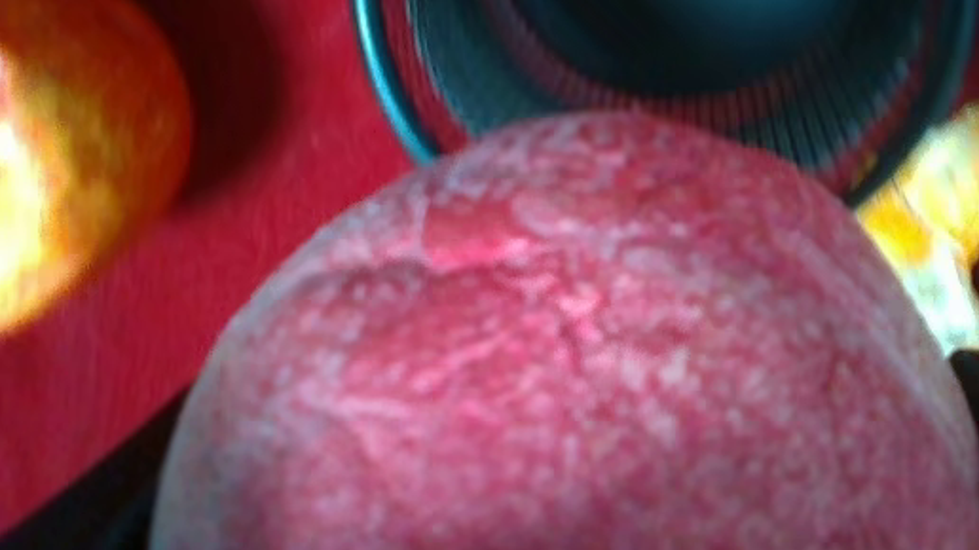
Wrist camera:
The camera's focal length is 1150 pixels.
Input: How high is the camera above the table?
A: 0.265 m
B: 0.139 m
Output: A
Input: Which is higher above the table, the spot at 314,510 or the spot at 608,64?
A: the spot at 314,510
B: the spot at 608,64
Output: A
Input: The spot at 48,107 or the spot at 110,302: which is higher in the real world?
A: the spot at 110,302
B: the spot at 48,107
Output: B
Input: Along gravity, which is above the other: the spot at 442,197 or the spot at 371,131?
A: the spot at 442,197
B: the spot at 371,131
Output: A
